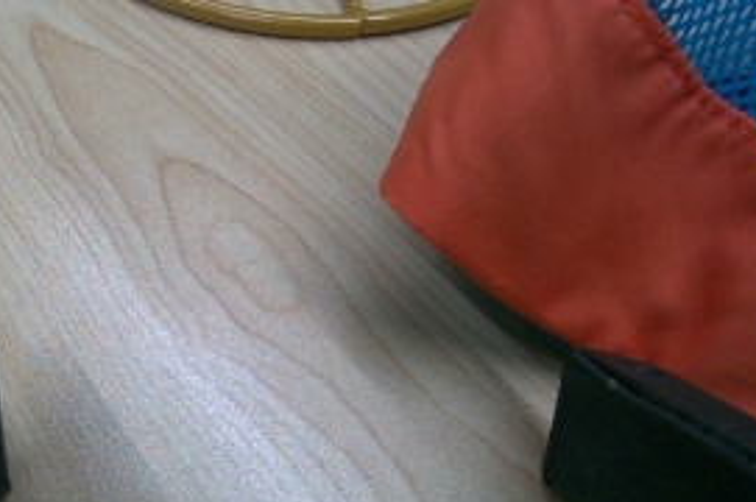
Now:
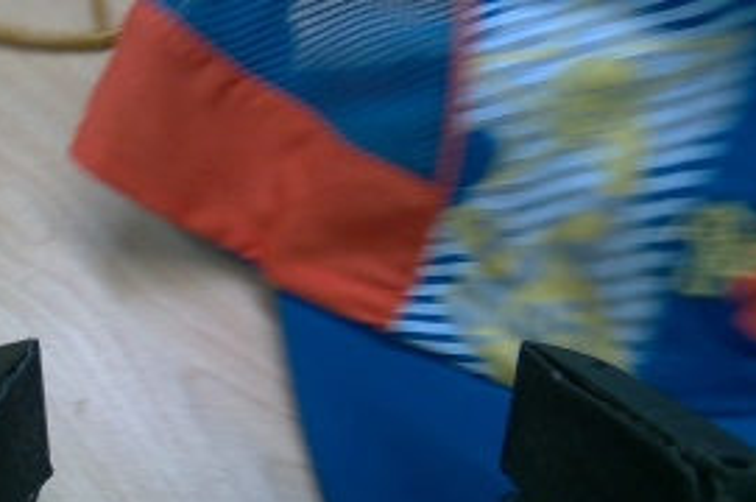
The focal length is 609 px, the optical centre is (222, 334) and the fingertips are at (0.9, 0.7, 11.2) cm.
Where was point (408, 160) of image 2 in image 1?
out of view
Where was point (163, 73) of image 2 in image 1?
[586, 75]
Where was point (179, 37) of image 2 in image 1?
[626, 20]
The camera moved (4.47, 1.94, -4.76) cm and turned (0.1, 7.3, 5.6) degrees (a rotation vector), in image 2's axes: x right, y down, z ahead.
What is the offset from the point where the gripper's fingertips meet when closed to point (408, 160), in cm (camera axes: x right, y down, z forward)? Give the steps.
Same point in image 1: out of view, so can't triangulate
Depth ~ 12.0 cm
Right of the camera = (x - centre x) * depth / focal length = (408 - 222) * 12.0 / 609 = 3.7 cm
Down from the camera = (y - centre y) * depth / focal length = (160 - 334) * 12.0 / 609 = -3.4 cm
From the fingertips = (right, down, depth) - fingertips = (3.7, -3.4, 12.0) - (0.9, 0.7, 11.2) = (2.8, -4.1, 0.8) cm
Is that point where the fingertips would close? no
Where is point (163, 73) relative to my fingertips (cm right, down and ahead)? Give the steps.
Same point in image 1: (586, 75)
Lens distortion: small
Without the rotation = (586, 75) rotated by (-0.1, -7.3, -5.6) degrees = (463, 64)
Shift in x = 463 - 163 = 300 px
Pixels from centre = 463 - 222 = 241 px
Depth = (focal length * move right - pixels from centre * move ahead) / shift = (609 * 4.47 - 241 * (-4.76)) / 300 = (2722.23 - (-1147.16)) / 300 = 3869.39 / 300 = 12.9 cm
Right of the camera = (x - centre x) * depth / focal length = (163 - 222) * 12.9 / 609 = -1.2 cm
Down from the camera = (y - centre y) * depth / focal length = (73 - 334) * 12.9 / 609 = -5.5 cm
From the fingertips = (right, down, depth) - fingertips = (-1.2, -5.5, 12.9) - (0.9, 0.7, 11.2) = (-2.1, -6.2, 1.7) cm
Is that point where the fingertips would close? no
